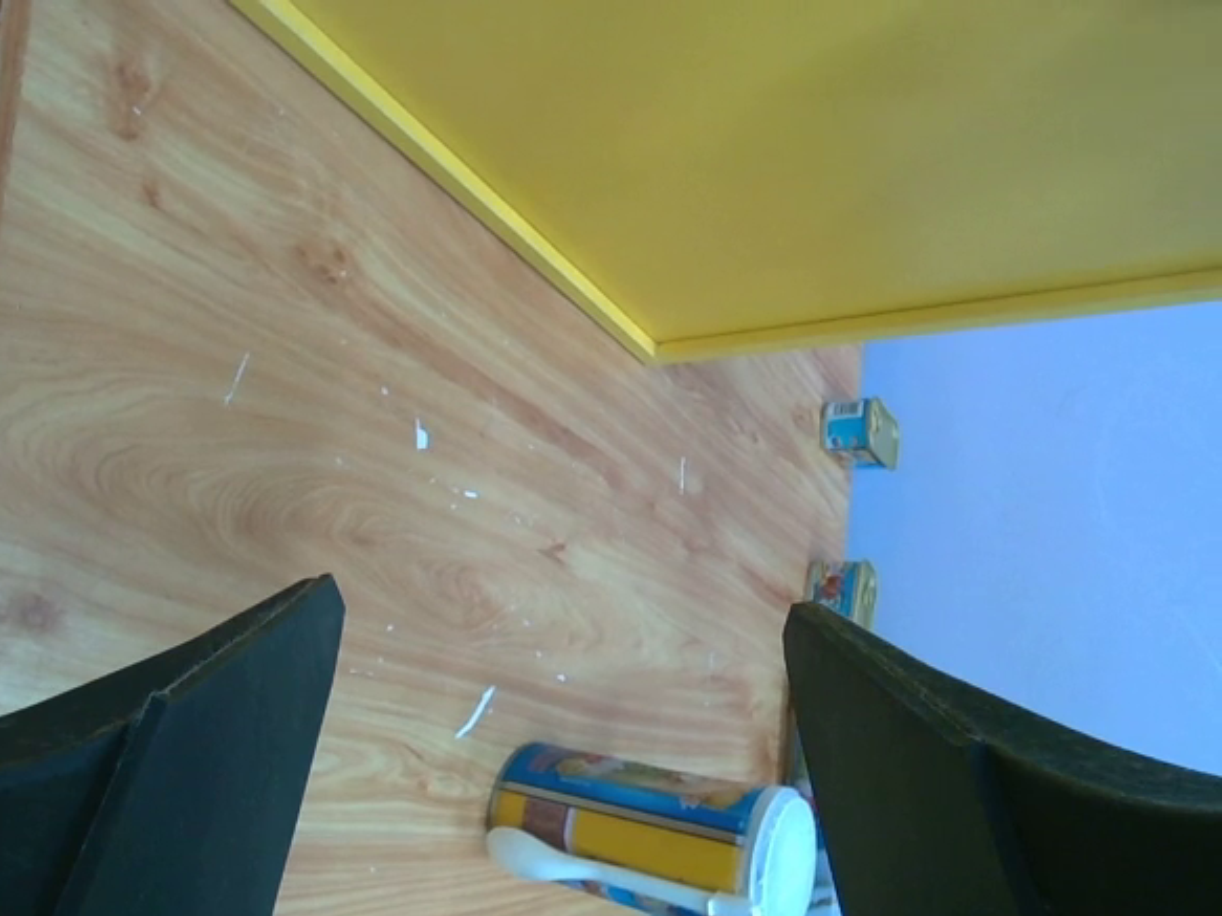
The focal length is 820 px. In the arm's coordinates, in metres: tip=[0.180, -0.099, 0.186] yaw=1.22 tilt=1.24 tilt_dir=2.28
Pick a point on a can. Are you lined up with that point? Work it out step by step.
Can: pixel (688, 829)
Where the gripper would land if lowered vertically: (91, 592)
Offset right in the image ≈ 0.201 m
Offset up in the image ≈ -0.096 m
Image right, in the arm's axes = (cos(yaw), sin(yaw)) = (cos(1.22), sin(1.22)) = (0.344, 0.939)
Image up, in the arm's axes = (-sin(yaw), cos(yaw)) = (-0.939, 0.344)
Move = offset right × image right + offset up × image up = 0.201 × (0.344, 0.939) + (-0.096) × (-0.939, 0.344) = (0.159, 0.156) m
Target = tip + move = (0.180, -0.099) + (0.159, 0.156) = (0.339, 0.057) m
Distance to move = √(0.159² + 0.156²) = 0.223 m
Lined up (within 0.02 m)? 0.223 ≥ 0.02, so no
